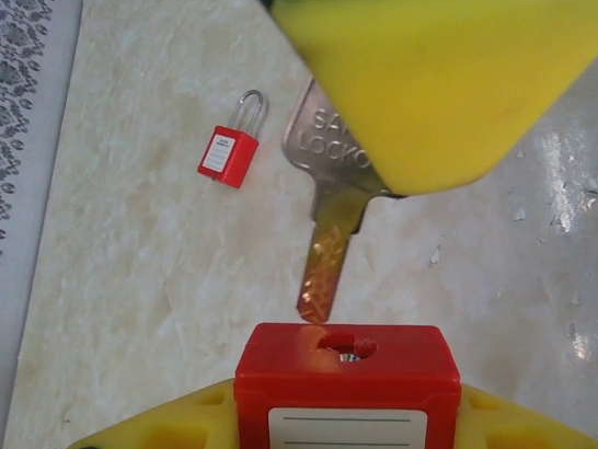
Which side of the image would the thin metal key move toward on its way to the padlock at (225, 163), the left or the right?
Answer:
Left.
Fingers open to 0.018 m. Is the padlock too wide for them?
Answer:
Yes.
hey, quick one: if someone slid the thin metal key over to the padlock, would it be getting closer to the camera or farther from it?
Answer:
Farther.
